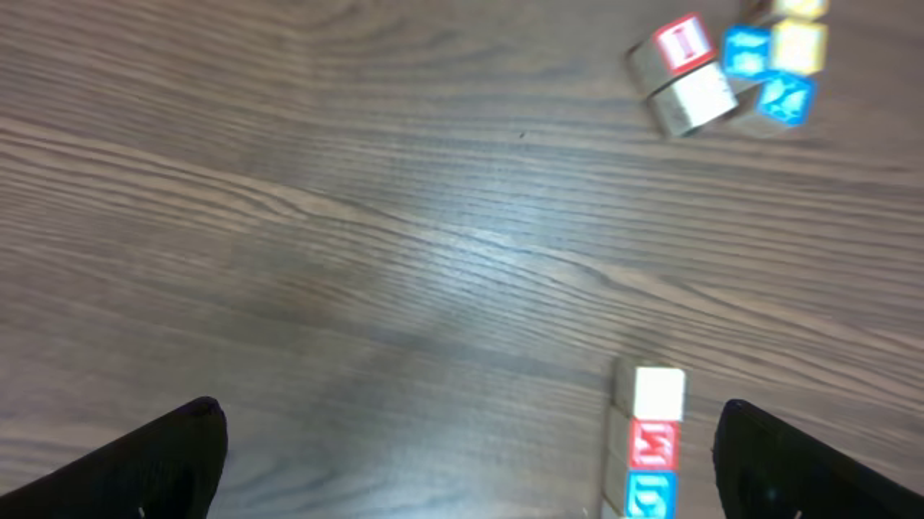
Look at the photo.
[request] left/right distance from the fingertips to the blue block located at 653,483
[1] right by 113 millimetres
[2] left by 113 millimetres
[reply] 1
[request] Report the depth value at the blue block located at 653,483.
[1] 520 millimetres
[2] 277 millimetres
[reply] 2
